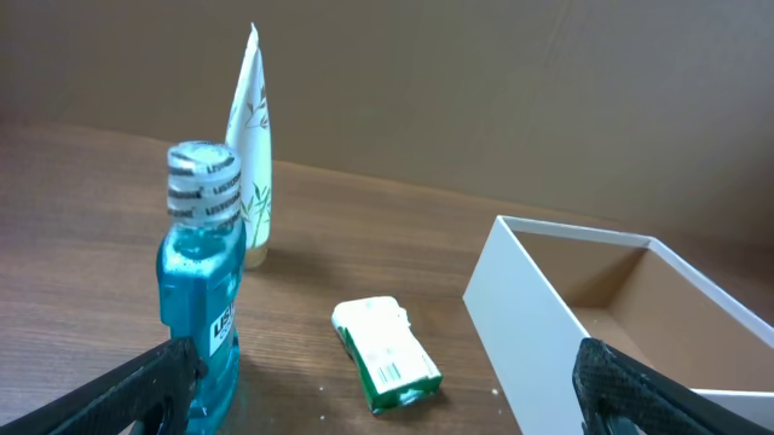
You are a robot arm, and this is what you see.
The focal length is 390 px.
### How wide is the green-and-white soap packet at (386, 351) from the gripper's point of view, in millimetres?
approx. 50 mm

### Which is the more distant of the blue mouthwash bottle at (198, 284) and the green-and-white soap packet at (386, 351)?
the green-and-white soap packet

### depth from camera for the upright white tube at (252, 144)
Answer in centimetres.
approx. 32.0 cm

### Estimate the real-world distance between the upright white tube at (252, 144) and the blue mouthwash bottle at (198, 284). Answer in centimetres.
approx. 17.5 cm

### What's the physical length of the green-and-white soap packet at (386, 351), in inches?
approx. 3.5 in

